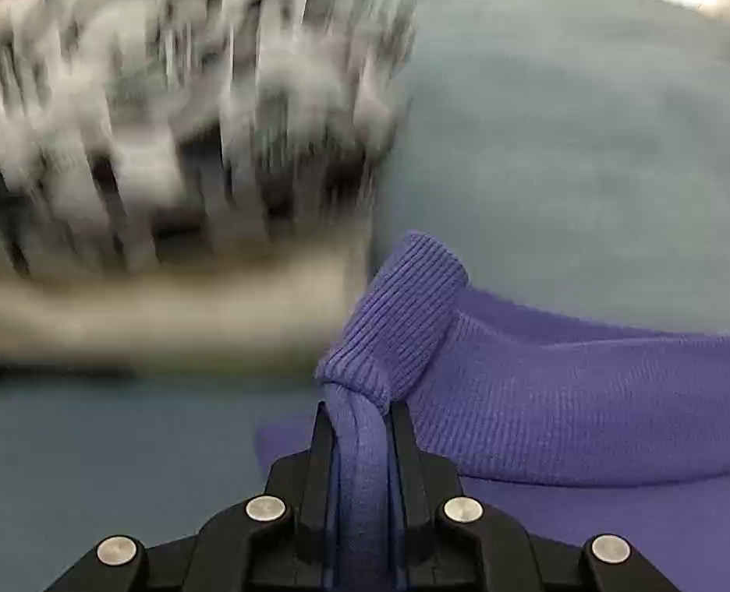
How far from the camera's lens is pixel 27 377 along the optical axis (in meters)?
0.233

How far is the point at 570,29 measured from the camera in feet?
1.654

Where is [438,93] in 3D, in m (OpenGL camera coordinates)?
(0.066, 0.179, -0.392)

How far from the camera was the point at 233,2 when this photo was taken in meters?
0.248

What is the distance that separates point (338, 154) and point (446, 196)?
0.517 ft

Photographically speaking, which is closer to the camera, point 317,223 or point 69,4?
point 317,223

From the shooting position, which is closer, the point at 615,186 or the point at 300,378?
the point at 300,378

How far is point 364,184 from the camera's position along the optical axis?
18.0 cm

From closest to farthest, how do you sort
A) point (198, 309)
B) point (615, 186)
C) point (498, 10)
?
point (198, 309)
point (615, 186)
point (498, 10)

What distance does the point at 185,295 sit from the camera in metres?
0.193

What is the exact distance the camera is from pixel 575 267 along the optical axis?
25.5 centimetres

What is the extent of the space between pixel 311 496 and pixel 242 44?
195 mm

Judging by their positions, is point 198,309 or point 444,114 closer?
point 198,309

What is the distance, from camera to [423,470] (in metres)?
0.087

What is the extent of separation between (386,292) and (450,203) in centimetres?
19.7

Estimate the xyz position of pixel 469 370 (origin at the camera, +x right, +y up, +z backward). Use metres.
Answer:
(0.036, -0.025, -0.158)

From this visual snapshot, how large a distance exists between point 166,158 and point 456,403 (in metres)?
0.127

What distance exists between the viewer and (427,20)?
0.527 meters

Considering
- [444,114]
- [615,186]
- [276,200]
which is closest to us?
[276,200]

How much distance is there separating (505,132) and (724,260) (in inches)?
7.52

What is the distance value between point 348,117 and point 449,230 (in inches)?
5.77

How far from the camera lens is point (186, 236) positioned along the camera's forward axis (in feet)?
0.569

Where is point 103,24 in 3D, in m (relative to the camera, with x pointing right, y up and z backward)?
(-0.153, 0.161, -0.218)
